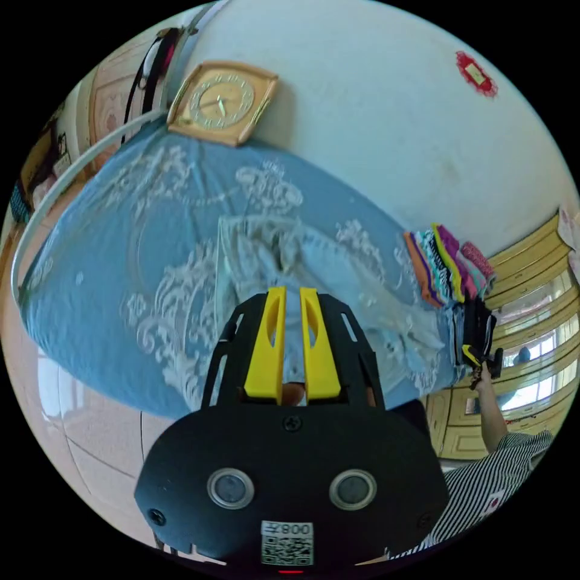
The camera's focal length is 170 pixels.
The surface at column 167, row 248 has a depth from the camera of 28.4 cm.
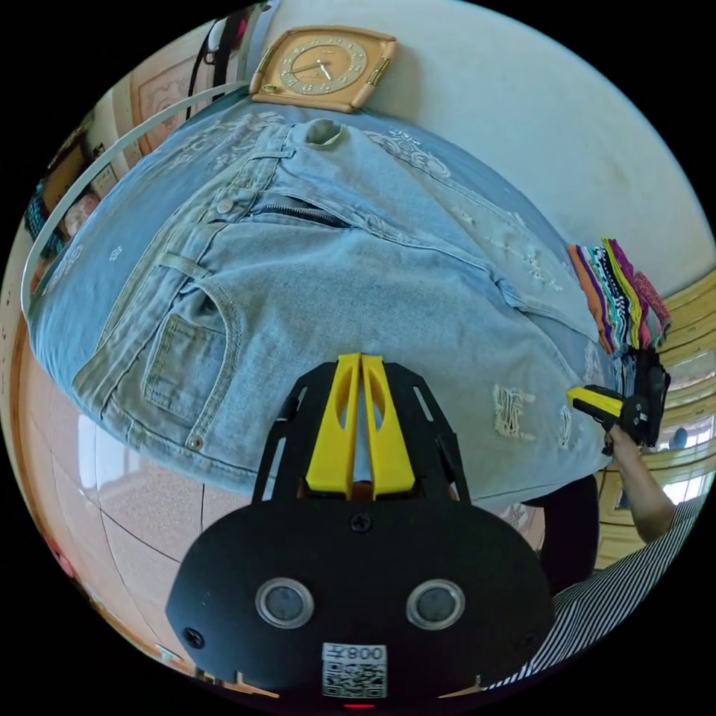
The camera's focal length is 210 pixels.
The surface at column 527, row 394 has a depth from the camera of 24.7 cm.
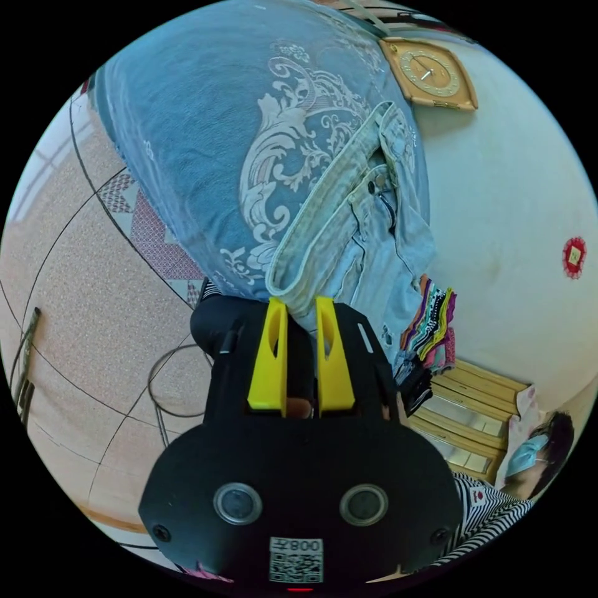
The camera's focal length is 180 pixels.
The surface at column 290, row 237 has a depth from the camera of 14.8 cm.
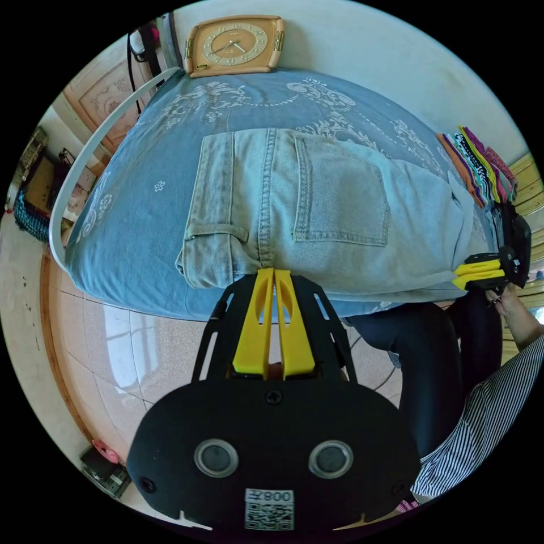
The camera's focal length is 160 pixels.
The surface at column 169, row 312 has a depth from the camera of 21.6 cm.
